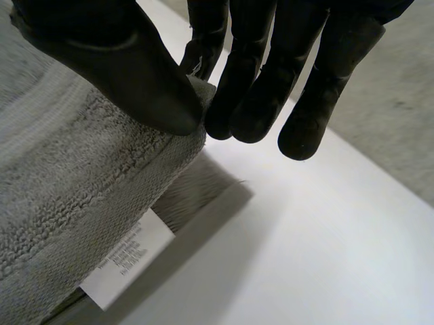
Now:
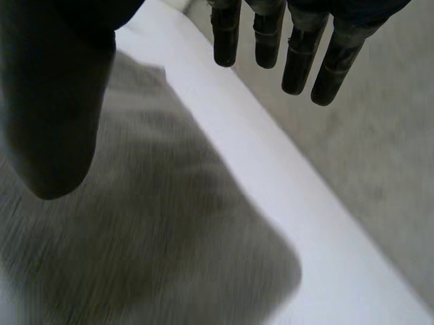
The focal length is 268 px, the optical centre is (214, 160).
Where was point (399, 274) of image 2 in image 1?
[332, 131]
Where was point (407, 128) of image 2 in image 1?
out of view
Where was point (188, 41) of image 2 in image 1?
out of view
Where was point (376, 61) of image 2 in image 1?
out of view
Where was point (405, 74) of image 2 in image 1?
out of view
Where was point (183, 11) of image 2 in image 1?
out of view
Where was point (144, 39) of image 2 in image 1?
out of view
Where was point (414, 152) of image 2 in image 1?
out of view
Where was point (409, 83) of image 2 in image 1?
out of view
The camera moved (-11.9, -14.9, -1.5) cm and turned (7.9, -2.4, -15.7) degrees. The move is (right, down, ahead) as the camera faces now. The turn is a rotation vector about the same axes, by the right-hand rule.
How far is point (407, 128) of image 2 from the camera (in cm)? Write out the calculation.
In image 1: out of view, so can't triangulate
Estimated depth ≈ 52.4 cm
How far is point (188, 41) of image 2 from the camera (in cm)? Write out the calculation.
In image 1: out of view, so can't triangulate
Estimated depth ≈ 67.5 cm
